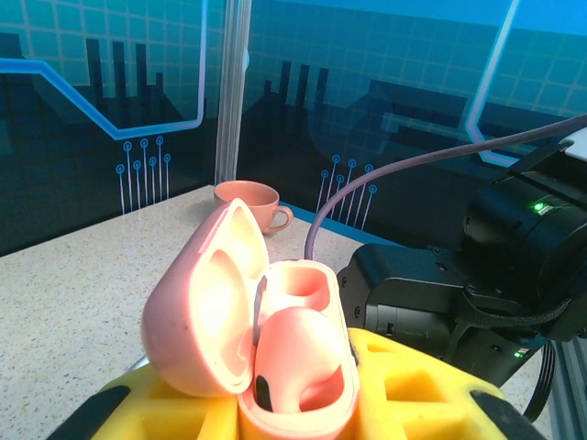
the spot at pixel x=523, y=374 ↔ the spot at pixel x=397, y=53 distance (inches) = 21.2
the spot at pixel x=515, y=218 z-depth (inches) = 7.4
the spot at pixel x=542, y=268 depth from viewpoint (inches) = 6.6
the spot at pixel x=467, y=328 distance from lens (inches) = 7.6
